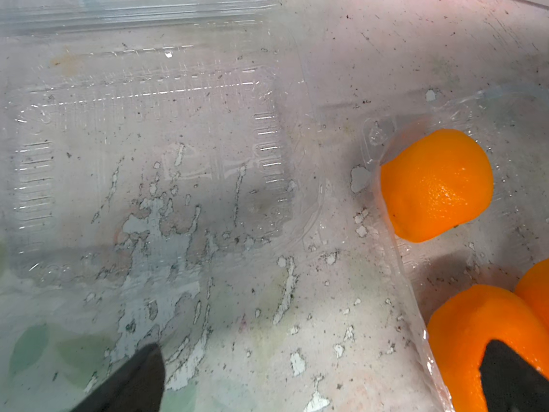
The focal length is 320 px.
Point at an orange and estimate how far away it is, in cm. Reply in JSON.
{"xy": [437, 180], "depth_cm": 18.9}
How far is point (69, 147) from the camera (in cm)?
21.9
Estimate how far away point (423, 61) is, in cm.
29.3
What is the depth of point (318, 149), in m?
0.251
